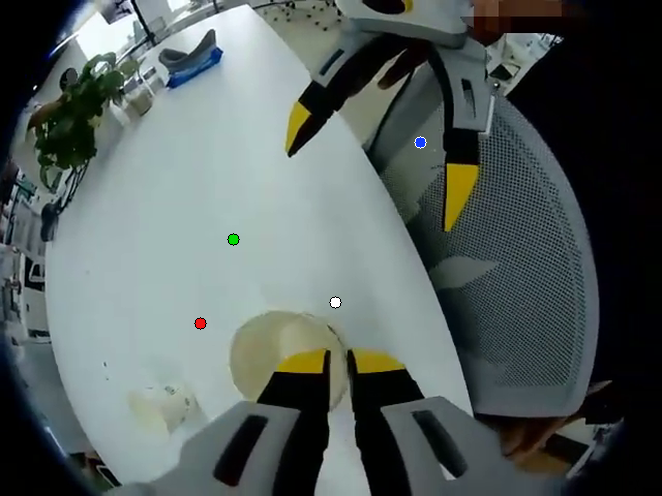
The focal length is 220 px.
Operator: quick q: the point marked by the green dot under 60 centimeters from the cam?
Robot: yes
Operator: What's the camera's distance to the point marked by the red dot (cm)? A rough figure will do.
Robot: Looks like 22 centimeters.
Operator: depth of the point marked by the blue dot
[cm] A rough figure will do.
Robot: The camera is 22 centimeters from the point marked by the blue dot.
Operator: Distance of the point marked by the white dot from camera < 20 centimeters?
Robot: no
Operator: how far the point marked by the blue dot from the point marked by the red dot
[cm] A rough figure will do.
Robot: About 35 centimeters, straight-line.
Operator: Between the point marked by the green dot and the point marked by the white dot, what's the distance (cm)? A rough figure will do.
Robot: Best guess: 15 centimeters.
